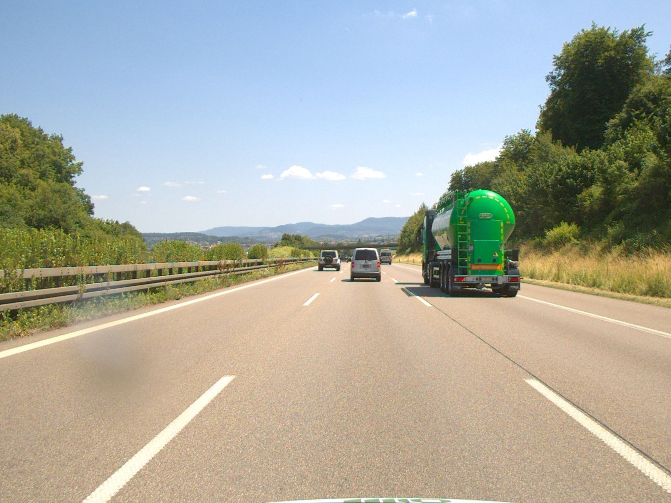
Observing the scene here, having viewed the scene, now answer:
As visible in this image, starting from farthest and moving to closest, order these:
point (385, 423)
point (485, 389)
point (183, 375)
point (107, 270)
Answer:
1. point (107, 270)
2. point (183, 375)
3. point (485, 389)
4. point (385, 423)

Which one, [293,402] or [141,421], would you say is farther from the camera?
[293,402]

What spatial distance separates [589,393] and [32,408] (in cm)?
578

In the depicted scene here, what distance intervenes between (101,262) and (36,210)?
204 feet

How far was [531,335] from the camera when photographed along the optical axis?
12.8 metres

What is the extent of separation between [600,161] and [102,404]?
44978mm

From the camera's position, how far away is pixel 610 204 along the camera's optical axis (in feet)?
152

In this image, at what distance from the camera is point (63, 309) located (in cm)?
1472

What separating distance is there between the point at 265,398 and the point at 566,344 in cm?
627

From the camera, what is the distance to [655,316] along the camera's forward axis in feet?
54.6

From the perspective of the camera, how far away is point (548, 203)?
59.7 metres

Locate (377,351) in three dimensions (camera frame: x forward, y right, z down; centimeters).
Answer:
(1043, 65, 148)

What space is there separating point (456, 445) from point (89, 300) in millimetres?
13612

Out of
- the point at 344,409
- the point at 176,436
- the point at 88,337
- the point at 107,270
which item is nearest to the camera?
the point at 176,436

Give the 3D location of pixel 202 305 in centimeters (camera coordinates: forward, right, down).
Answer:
(1959, -380, 148)

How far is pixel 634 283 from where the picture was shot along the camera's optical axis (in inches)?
1132

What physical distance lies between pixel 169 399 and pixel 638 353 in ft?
23.2

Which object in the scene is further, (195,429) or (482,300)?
(482,300)

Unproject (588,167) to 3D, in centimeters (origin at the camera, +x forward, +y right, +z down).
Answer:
(5182, 1961, -620)

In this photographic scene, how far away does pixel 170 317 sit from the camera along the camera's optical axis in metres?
16.1

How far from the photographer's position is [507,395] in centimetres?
726

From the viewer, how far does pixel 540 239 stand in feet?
181

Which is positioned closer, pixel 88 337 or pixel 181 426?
pixel 181 426
